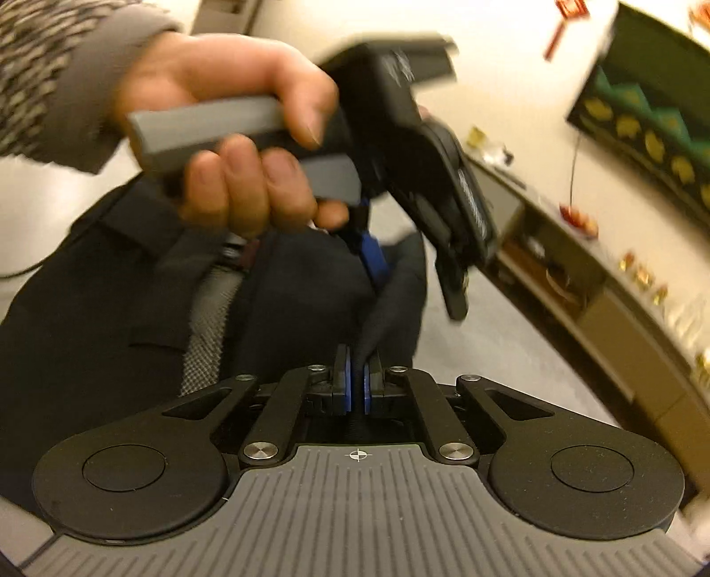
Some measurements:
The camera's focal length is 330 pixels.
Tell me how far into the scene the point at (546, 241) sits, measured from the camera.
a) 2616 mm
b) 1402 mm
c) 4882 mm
b)
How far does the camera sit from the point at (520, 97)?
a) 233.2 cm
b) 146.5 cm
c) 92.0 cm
b)
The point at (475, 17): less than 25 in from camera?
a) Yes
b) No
b)
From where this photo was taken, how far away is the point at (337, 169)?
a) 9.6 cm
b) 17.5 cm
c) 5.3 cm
b)
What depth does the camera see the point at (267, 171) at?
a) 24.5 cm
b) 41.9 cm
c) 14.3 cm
c)
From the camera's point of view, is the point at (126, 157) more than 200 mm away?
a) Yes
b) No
a)
